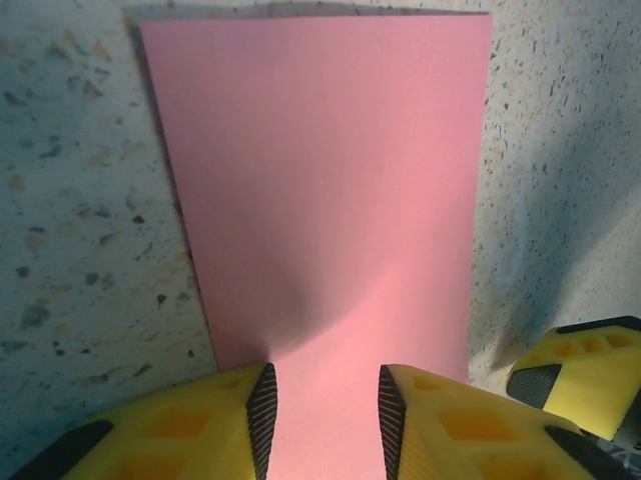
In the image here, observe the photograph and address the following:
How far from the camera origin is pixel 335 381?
111 mm

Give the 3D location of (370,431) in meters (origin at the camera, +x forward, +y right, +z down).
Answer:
(0.132, 0.017, 0.066)

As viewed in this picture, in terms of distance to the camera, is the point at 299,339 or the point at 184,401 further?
the point at 299,339

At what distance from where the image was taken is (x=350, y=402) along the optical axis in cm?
11.9

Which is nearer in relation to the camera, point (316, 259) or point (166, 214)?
point (166, 214)

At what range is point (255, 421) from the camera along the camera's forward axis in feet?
0.24

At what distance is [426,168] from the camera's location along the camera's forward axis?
0.11 metres

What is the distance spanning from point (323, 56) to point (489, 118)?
2.80 inches

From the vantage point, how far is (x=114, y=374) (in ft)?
0.23

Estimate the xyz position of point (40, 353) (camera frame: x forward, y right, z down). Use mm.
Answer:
(61, -44, 18)

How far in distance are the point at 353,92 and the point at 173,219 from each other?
4.8 cm

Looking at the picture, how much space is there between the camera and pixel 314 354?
0.10 m

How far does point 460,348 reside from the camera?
16.0cm

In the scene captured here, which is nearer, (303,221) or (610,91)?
(303,221)

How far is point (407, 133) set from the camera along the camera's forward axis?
0.334 feet

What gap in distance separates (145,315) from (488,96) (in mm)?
115

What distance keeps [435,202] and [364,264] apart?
3.2 centimetres

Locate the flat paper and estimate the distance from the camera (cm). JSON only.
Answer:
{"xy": [321, 180], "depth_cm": 8.7}
